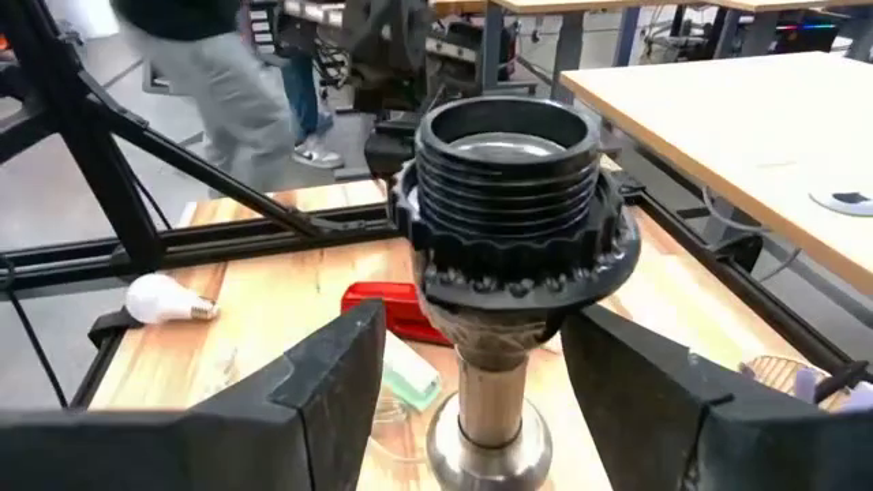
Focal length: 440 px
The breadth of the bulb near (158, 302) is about 45mm.
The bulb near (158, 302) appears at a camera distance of 487mm.
